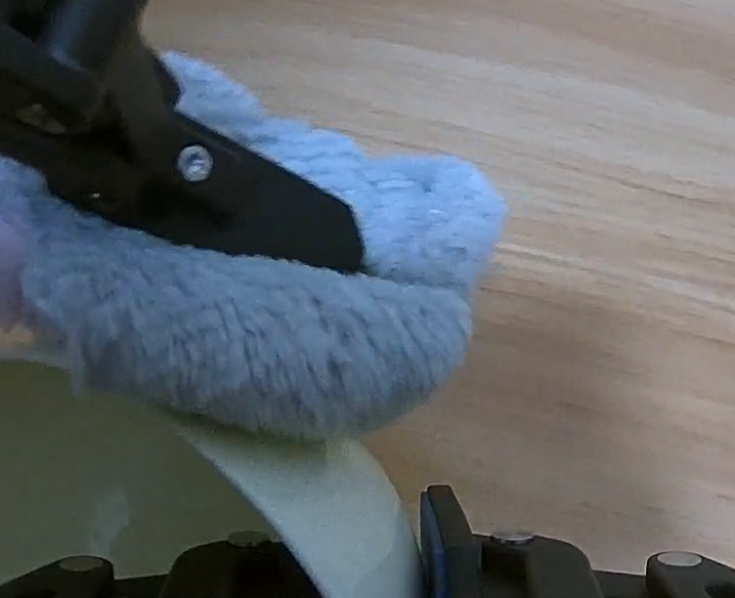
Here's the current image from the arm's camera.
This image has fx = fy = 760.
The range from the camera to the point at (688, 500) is 7.6 inches.
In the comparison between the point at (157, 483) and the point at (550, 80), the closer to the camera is the point at (157, 483).
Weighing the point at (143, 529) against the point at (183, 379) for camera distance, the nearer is the point at (183, 379).
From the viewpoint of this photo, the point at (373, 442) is 8.3 inches away.
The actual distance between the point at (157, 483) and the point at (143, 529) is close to 0.5 inches.
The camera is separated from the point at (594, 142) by 10.5 inches.
